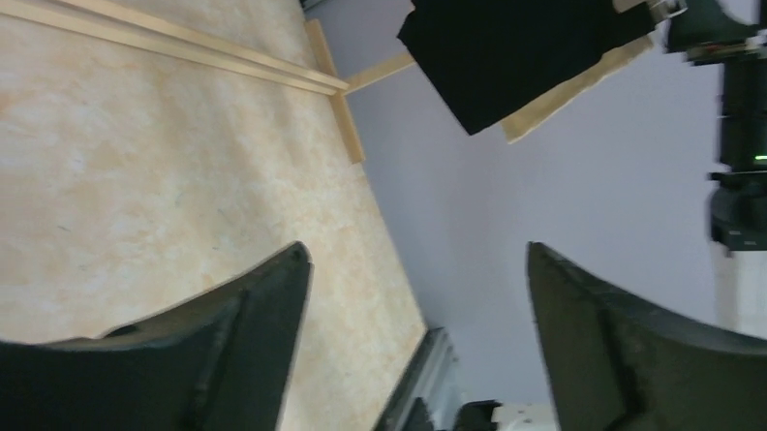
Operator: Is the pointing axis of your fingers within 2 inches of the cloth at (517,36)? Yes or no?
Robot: No
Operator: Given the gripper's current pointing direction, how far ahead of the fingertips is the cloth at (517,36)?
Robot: Roughly 30.7 centimeters
